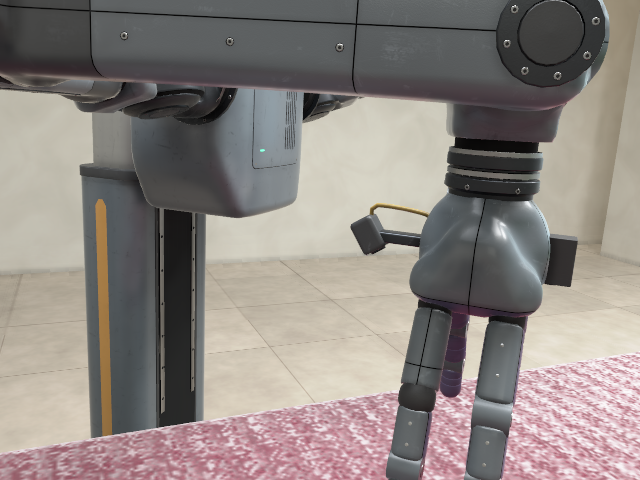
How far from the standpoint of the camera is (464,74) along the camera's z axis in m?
0.27

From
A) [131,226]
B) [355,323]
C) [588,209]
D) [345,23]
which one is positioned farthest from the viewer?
[588,209]

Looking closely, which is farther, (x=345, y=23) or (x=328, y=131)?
(x=328, y=131)

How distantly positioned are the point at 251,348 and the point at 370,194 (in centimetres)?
222.3

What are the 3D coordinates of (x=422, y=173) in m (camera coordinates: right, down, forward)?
(0.866, -0.562, 4.837)

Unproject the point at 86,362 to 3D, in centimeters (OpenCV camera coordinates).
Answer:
(-104.0, 54.6, 255.1)

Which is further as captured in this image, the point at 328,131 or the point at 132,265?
the point at 328,131

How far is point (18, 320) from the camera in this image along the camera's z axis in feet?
9.82

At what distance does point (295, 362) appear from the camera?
266.7 centimetres

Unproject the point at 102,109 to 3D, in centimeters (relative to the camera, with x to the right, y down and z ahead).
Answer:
(-24.2, -14.5, 63.8)

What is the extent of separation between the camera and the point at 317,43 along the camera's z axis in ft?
0.91

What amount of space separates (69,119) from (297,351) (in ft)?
7.24

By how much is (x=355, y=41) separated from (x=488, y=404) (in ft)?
0.69

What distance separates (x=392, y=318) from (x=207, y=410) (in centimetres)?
142.7

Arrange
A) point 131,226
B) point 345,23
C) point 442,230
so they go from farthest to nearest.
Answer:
point 131,226, point 442,230, point 345,23

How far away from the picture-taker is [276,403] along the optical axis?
2281 millimetres

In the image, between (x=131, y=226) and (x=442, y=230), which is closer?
(x=442, y=230)

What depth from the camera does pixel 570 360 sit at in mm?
2861

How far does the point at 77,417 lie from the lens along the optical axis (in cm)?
210.2

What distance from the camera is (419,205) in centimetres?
489.5

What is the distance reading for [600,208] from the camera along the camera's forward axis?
5741 millimetres

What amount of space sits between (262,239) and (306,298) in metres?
0.95

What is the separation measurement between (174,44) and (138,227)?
2.234 ft
